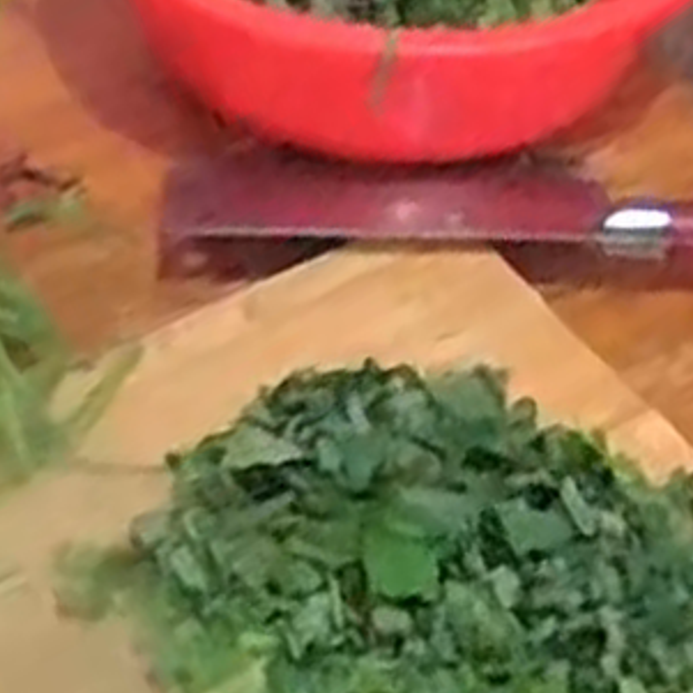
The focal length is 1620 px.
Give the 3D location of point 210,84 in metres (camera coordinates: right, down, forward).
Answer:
(-0.060, -0.115, 0.708)

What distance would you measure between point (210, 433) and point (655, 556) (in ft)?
0.55

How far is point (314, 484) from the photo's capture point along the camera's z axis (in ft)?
1.81

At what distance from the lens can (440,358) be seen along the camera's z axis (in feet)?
2.06

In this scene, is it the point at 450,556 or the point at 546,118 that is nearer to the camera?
the point at 450,556

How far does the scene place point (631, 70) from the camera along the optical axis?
0.72 metres

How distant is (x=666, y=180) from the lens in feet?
2.43

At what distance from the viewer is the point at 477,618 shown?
0.52 metres

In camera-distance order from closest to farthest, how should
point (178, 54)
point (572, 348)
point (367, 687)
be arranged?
point (367, 687) → point (572, 348) → point (178, 54)

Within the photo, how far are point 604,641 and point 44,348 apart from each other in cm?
23.8

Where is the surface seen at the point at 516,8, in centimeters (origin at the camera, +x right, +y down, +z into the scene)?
(8.0, -15.9, 75.3)

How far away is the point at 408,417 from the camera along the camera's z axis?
1.885 ft

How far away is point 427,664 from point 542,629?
38mm

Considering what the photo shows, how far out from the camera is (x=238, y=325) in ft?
2.09

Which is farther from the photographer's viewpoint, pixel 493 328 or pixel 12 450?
pixel 493 328

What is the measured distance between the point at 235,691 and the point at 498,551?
0.314ft

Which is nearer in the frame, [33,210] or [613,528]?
[613,528]

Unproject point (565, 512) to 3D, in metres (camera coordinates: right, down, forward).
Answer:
(0.071, 0.054, 0.528)

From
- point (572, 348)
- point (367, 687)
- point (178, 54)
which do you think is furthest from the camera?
point (178, 54)

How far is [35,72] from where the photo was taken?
2.512 ft

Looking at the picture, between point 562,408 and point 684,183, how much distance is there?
0.588ft

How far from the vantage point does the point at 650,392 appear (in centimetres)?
65.3

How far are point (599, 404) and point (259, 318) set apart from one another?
5.40 inches
